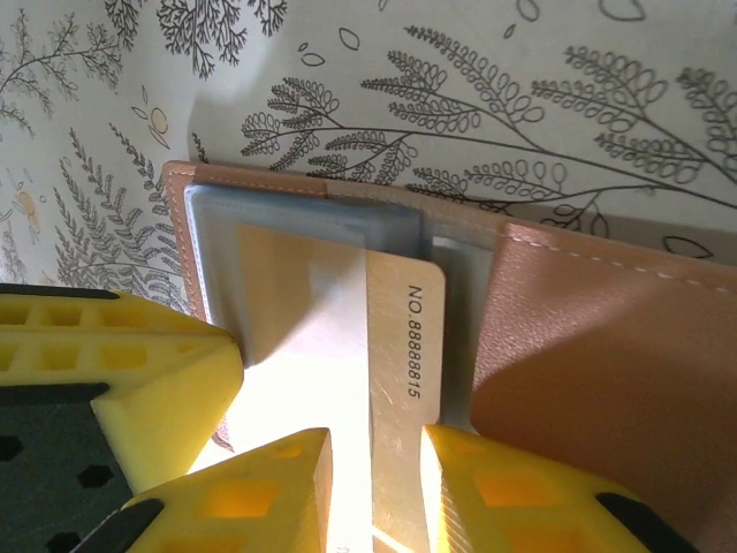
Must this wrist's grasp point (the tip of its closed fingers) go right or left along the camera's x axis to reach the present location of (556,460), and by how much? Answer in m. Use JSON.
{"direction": "right", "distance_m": 0.032}

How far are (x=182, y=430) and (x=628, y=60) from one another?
11.1 cm

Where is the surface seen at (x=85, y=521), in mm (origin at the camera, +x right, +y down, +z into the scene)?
(-60, 51, 93)

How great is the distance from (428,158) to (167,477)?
0.090m

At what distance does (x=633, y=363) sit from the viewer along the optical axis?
2.61 inches

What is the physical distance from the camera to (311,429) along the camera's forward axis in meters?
0.088

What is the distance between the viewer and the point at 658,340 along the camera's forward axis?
0.207ft

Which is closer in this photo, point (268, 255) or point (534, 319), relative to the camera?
point (534, 319)

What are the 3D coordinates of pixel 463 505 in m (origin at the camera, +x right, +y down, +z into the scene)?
(0.013, 0.031, 0.061)

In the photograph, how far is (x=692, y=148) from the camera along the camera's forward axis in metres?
0.064

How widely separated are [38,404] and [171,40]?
93mm

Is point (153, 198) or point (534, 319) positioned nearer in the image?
point (534, 319)

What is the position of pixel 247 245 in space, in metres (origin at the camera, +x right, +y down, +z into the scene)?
(-0.029, -0.007, 0.105)

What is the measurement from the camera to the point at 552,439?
79 millimetres

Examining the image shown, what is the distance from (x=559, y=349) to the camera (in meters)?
0.072

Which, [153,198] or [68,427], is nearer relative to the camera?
[68,427]

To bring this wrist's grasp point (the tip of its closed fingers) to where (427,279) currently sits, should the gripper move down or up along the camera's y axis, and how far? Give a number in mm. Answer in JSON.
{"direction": "up", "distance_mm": 35}

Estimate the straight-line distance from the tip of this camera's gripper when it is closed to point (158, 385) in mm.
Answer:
48

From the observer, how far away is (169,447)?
0.099 metres

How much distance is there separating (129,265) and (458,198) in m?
0.140

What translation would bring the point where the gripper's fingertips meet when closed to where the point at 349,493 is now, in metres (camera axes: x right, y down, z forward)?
(-0.007, 0.022, 0.025)

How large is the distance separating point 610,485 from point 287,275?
71 millimetres

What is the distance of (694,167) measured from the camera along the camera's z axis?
0.213 ft

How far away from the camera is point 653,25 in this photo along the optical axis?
6.2 centimetres

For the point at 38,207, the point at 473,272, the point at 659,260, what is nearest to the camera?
the point at 659,260

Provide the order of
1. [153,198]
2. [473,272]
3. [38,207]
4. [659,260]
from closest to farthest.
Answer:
[659,260]
[473,272]
[153,198]
[38,207]

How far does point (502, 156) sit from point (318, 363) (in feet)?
0.197
